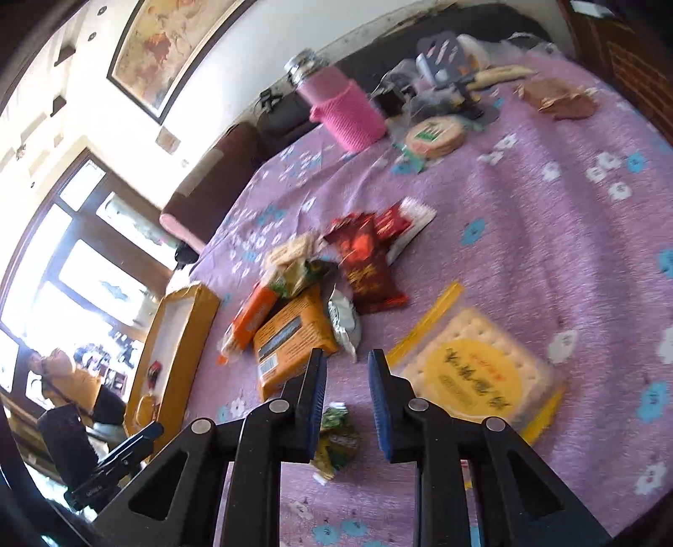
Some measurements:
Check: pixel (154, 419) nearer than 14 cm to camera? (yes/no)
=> No
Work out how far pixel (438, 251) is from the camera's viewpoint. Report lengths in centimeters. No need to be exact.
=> About 19 cm.
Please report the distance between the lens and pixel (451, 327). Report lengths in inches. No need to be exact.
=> 6 in.
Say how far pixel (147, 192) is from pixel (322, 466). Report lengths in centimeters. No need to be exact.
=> About 387 cm apart.
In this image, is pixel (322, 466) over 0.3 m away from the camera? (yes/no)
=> No
